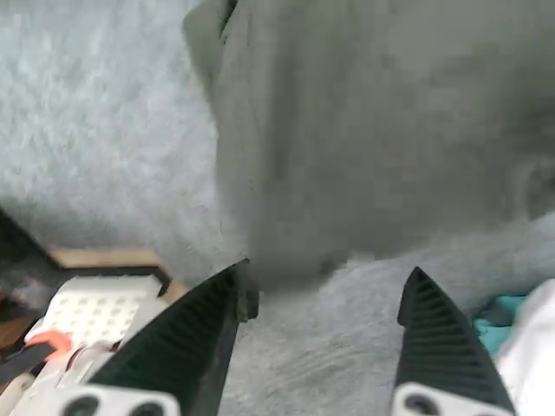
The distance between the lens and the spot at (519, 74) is nineteen centimetres.
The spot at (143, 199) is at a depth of twenty-two centimetres.
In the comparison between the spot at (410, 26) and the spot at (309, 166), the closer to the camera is the spot at (410, 26).
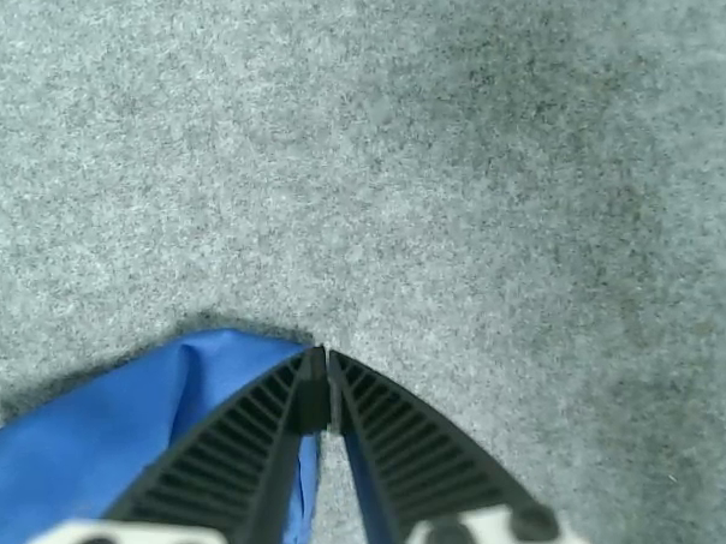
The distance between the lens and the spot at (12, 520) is twenty-one centimetres.
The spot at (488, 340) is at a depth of twenty-four centimetres.
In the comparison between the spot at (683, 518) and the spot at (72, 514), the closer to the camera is the spot at (72, 514).
